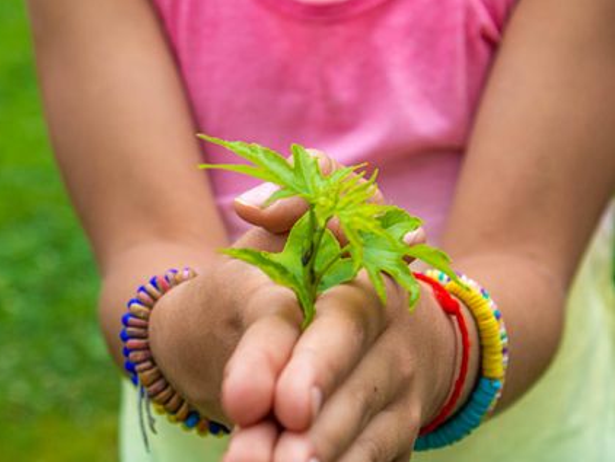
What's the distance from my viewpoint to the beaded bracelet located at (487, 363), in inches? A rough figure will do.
Roughly 22 inches.
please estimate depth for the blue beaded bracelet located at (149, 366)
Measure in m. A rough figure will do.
Roughly 0.57 metres.
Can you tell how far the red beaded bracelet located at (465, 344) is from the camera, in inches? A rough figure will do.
Roughly 21 inches.
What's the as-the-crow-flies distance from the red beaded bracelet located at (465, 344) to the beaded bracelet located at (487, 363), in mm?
Roughly 22 millimetres.
